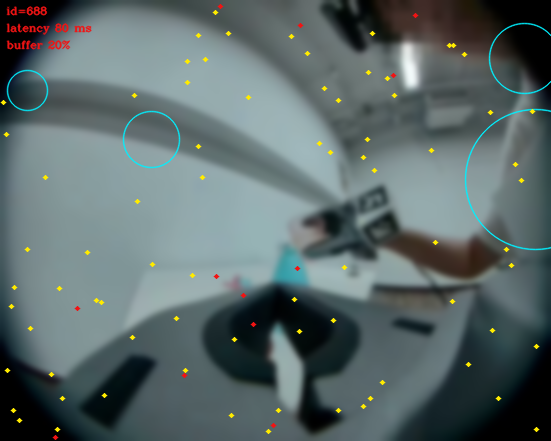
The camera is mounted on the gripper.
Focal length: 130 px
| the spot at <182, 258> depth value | 518 millimeters |
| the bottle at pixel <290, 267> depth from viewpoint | 201 millimeters |
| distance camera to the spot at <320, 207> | 1517 millimeters |
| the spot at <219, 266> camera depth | 642 millimeters |
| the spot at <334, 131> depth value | 2023 millimeters |
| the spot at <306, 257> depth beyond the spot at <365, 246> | 55 millimeters |
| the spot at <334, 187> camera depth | 1516 millimeters |
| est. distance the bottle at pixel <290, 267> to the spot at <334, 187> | 1558 millimeters |
